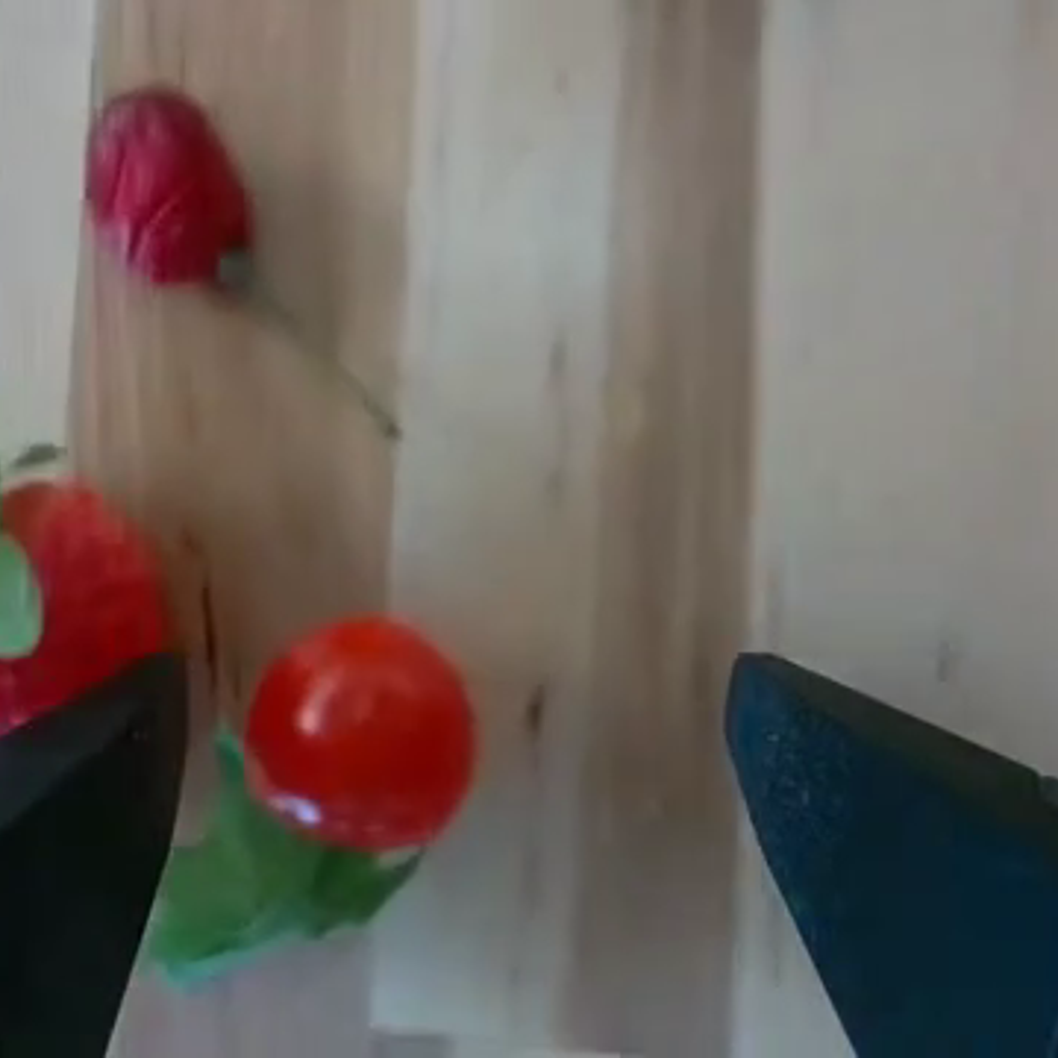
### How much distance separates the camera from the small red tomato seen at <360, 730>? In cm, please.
Somewhere near 10.1 cm.

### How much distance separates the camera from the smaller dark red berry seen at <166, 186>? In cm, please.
Somewhere near 11.1 cm.

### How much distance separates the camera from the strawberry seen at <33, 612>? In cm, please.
Somewhere near 10.2 cm.

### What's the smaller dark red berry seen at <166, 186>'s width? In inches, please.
About 0.7 in.

